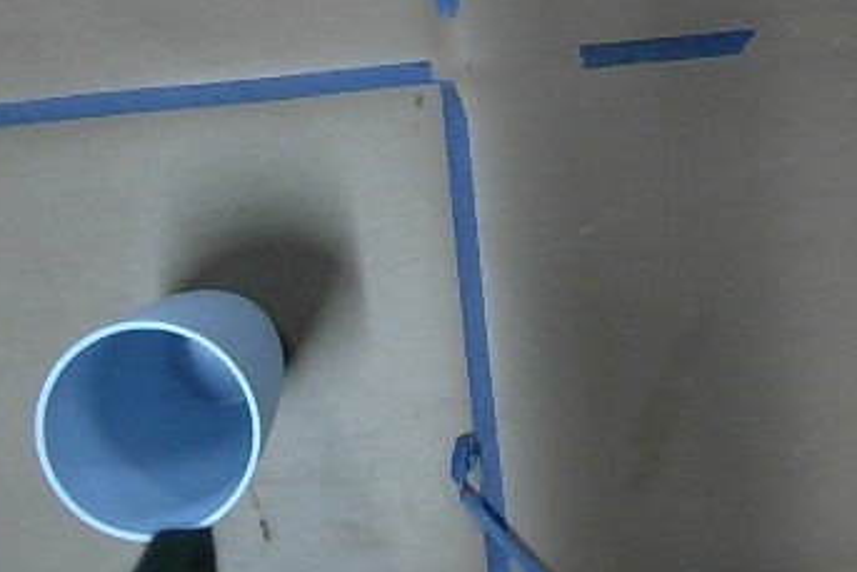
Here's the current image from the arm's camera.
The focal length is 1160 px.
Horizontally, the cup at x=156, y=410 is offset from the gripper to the left.
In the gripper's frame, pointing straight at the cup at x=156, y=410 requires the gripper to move down.
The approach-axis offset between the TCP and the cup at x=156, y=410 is 314 millimeters.
